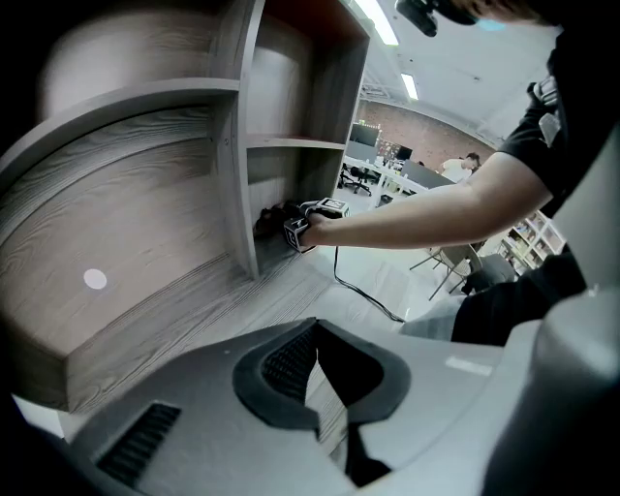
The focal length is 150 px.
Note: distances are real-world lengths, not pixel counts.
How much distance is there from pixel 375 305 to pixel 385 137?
523.2cm

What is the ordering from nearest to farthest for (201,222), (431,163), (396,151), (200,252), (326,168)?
(201,222)
(200,252)
(326,168)
(396,151)
(431,163)

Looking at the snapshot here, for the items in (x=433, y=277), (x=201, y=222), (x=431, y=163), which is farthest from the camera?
(x=431, y=163)

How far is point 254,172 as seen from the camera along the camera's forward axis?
306 mm

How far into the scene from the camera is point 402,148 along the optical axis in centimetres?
325.4

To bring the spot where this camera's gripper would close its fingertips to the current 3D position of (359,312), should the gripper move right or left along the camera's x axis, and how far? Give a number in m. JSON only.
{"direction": "right", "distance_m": 0.103}

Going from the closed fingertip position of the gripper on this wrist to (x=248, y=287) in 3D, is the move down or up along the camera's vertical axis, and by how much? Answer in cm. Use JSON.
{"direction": "down", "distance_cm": 3.5}

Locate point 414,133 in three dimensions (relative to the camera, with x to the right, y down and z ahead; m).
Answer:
(2.920, -3.279, 3.014)

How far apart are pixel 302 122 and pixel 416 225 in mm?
369

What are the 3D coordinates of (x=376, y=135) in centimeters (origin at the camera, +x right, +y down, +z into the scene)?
(97.4, -170.2, 177.5)

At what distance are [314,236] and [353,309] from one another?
18.7 centimetres

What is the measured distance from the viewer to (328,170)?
358 mm

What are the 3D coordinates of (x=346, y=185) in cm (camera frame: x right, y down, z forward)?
(81.9, -147.8, 324.9)

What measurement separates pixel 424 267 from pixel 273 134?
2031mm

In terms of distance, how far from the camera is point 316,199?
0.428 meters

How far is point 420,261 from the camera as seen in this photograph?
1.617 meters

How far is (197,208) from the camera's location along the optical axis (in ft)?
0.821

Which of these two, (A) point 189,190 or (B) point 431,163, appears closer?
(A) point 189,190

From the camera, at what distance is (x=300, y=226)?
32.6cm

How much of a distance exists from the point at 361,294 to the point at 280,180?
1.229 ft

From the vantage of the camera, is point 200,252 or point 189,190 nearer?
point 189,190

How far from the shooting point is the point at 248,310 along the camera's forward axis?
0.895ft

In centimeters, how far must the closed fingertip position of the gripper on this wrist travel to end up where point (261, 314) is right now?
21.3

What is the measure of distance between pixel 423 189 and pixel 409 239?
2.121m

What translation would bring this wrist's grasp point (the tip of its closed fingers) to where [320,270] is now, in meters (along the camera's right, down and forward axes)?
(0.015, 0.006, 0.270)

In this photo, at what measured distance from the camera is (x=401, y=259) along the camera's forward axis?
5.240ft
